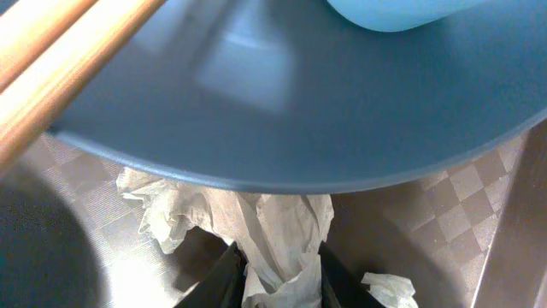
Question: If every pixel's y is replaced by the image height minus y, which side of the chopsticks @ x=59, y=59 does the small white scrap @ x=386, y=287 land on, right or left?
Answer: right

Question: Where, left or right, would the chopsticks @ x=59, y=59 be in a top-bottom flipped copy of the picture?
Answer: left

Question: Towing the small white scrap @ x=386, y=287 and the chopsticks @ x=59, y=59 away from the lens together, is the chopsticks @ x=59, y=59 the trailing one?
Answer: yes

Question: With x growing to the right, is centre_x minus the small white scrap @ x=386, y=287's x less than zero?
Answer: yes

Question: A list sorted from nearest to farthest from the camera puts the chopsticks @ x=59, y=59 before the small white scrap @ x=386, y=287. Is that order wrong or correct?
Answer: correct

